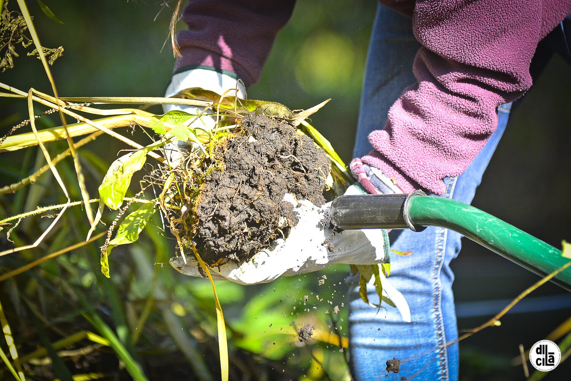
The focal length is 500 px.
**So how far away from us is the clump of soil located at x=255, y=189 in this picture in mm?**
From the look of it, the clump of soil located at x=255, y=189 is 466 mm from the camera.

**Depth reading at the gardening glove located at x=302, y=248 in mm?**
Relative to the camera, the gardening glove located at x=302, y=248 sits at a depth of 499 mm.

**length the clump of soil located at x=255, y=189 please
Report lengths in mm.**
The longest visible dimension of the clump of soil located at x=255, y=189 is 148 mm.

